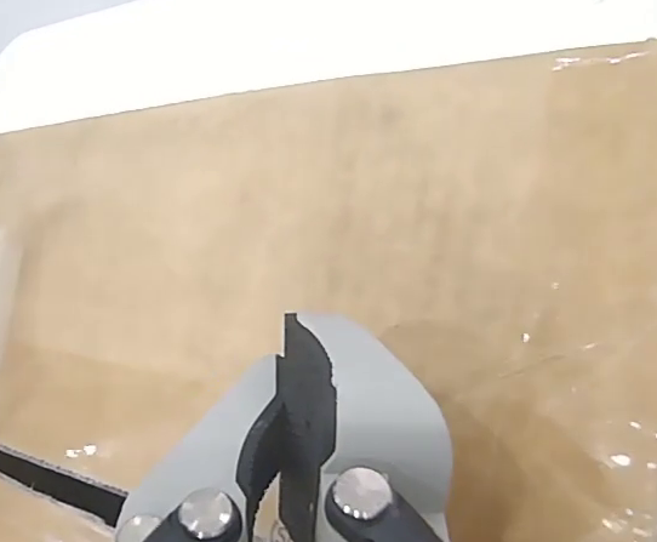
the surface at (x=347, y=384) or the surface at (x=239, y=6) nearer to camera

surface at (x=347, y=384)

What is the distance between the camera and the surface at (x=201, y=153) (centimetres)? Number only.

17.9

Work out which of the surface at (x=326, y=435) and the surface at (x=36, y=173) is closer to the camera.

surface at (x=326, y=435)

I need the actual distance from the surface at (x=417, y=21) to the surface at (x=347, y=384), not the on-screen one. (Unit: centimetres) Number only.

34.2

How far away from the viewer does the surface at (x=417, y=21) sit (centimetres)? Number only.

38.4

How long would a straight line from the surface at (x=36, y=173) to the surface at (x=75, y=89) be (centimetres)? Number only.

40.3

